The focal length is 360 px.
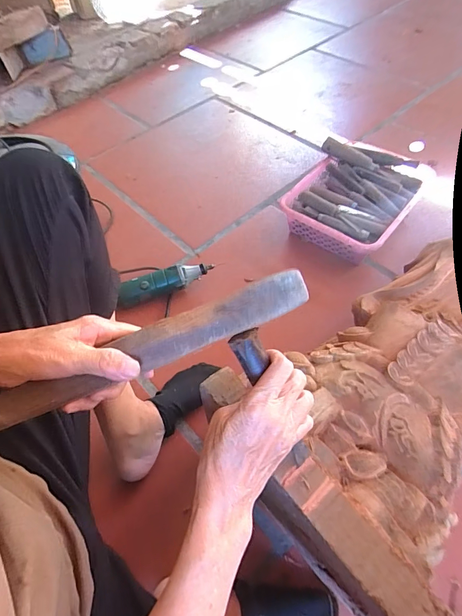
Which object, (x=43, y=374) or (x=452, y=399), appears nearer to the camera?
(x=43, y=374)

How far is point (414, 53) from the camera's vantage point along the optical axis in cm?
131.6

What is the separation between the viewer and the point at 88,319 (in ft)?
1.05

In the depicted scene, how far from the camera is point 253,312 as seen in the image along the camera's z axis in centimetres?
30.2

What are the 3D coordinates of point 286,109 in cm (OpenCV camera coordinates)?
(17.9, -64.3, 115.2)

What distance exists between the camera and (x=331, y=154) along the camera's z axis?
0.84m

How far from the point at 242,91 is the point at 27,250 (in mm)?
1137

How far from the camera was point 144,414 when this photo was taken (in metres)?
0.53

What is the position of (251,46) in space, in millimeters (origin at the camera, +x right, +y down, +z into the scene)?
(83, -1077, 1461)

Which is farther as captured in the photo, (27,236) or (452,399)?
(452,399)

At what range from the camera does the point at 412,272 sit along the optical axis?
0.59 meters

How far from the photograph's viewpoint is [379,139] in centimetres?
102.9

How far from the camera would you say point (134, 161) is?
40.34 inches

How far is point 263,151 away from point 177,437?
2.706 ft

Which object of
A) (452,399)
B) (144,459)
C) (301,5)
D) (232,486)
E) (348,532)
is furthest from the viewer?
(301,5)

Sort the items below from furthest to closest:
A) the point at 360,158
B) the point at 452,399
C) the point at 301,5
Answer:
the point at 301,5, the point at 360,158, the point at 452,399

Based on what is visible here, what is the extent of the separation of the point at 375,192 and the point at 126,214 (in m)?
0.59

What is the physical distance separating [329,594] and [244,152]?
1010 millimetres

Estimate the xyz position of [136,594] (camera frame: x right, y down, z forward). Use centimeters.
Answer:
(-8.6, 25.9, 32.2)

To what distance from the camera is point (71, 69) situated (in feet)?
4.06

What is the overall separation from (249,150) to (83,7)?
119.8 cm

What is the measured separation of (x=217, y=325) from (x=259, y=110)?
1108 millimetres

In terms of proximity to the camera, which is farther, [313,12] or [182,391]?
[313,12]
